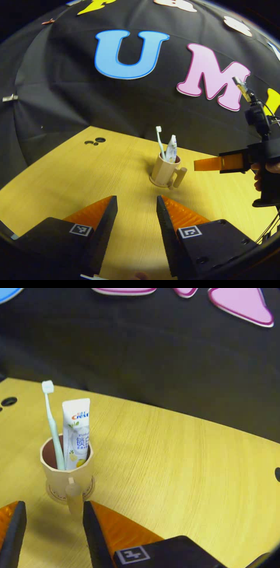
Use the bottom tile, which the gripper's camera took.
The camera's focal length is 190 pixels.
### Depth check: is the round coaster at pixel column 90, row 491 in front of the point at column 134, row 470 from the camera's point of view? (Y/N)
Y

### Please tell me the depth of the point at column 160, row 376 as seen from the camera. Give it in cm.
43.3

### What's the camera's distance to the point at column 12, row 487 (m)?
0.267

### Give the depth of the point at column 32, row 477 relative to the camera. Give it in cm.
29.6

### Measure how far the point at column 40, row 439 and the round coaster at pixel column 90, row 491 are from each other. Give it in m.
0.185

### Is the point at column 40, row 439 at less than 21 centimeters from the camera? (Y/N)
N

